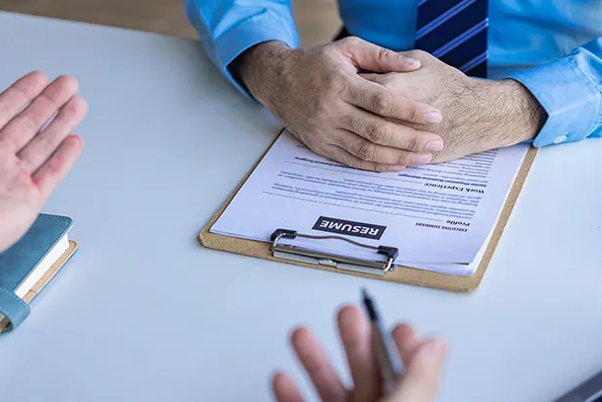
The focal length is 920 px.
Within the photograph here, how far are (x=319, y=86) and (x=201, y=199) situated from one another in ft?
0.75

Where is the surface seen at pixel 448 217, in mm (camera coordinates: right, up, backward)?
(170, -20, -1068)

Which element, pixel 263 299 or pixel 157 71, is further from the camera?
pixel 157 71

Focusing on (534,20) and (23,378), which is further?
(534,20)

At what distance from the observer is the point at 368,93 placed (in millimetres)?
1184

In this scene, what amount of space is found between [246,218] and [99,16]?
8.32 ft

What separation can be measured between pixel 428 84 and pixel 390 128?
0.10m

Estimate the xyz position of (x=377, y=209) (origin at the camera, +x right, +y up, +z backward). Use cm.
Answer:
(9, -1, -109)

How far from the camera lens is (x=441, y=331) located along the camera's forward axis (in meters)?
0.92

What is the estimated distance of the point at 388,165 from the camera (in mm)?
1172

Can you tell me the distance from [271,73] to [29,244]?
1.42 ft

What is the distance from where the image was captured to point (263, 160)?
1.20 meters

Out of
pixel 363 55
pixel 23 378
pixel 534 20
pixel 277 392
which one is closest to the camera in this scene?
pixel 277 392

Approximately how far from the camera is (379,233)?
1.05 m

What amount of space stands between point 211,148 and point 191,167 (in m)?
0.05

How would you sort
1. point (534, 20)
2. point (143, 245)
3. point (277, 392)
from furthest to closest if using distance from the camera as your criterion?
point (534, 20)
point (143, 245)
point (277, 392)

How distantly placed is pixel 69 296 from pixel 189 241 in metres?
0.15

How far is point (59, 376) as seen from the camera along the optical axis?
0.89 metres

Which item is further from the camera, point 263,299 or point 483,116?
point 483,116

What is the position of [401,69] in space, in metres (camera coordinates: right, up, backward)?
(0.13, 0.17, -1.24)

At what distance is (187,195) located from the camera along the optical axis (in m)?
1.14

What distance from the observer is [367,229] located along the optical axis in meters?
1.05

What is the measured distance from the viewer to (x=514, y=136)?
119 centimetres
